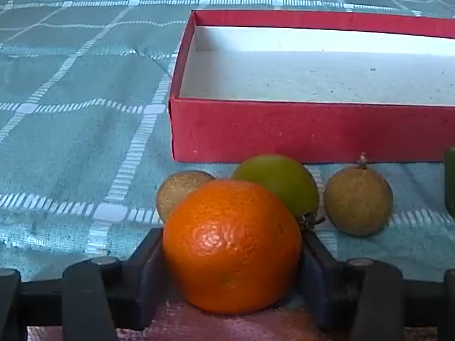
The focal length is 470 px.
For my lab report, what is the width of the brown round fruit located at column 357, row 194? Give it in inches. ~1.1 in.
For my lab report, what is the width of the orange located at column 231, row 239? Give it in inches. ~1.6 in.
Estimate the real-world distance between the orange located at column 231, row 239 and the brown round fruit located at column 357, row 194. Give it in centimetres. ~6.9 cm.
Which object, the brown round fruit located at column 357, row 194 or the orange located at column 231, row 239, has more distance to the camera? The brown round fruit.
